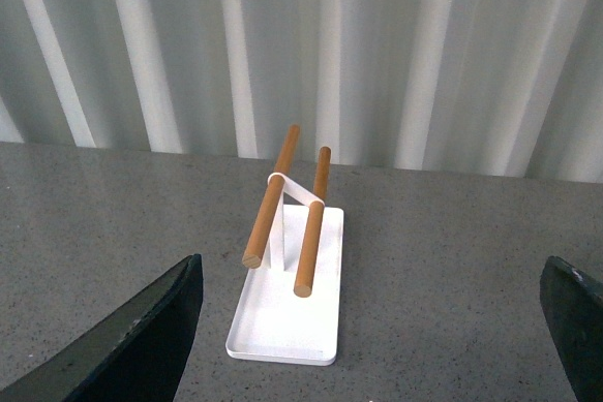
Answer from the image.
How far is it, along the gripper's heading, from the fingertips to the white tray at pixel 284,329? About 210 millimetres
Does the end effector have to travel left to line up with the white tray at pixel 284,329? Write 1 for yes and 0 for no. 1
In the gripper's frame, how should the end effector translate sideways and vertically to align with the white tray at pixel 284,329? 55 millimetres left / 264 millimetres down
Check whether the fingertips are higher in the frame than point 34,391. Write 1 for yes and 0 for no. 1
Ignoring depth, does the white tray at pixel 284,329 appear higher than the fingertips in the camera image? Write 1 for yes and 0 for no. 0
